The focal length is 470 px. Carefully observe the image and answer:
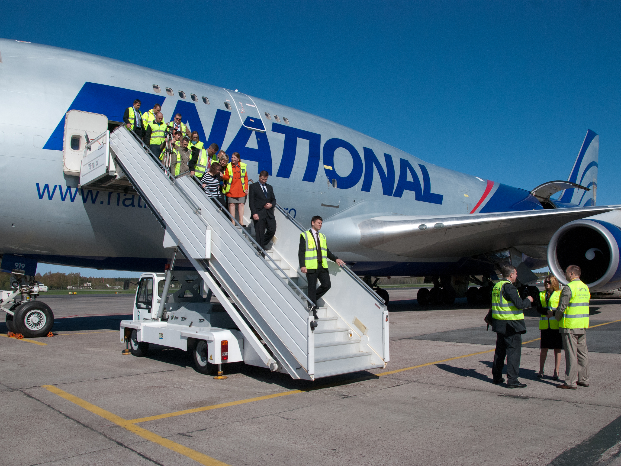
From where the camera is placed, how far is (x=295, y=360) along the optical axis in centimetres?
521

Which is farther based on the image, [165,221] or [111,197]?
[111,197]

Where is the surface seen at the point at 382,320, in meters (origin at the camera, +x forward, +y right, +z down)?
(5.82, 0.91, 1.10)

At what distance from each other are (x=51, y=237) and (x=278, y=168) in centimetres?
456

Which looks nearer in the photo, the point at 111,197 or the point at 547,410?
the point at 547,410

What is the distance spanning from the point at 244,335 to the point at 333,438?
91.5 inches

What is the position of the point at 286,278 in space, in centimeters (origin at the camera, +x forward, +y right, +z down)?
(627, -33, 61)

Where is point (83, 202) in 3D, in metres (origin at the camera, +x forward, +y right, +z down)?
(8.21, -3.95, -0.53)

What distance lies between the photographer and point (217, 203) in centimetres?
668

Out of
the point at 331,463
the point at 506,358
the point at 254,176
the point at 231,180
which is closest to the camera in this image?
the point at 331,463

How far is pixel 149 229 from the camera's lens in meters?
8.94

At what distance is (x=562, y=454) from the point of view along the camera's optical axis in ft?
10.5

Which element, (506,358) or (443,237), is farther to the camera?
(443,237)

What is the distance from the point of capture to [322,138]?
38.3 feet

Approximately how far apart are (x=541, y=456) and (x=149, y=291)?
6943 mm

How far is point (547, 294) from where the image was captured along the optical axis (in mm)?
5815

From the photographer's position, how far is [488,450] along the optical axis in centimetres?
333

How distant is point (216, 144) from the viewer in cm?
892

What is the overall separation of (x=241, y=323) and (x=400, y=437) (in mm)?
2700

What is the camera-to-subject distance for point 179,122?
8.23 meters

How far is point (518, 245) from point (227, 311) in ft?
37.8

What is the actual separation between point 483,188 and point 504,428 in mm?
14889

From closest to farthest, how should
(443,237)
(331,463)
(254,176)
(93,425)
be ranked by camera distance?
(331,463) < (93,425) < (254,176) < (443,237)
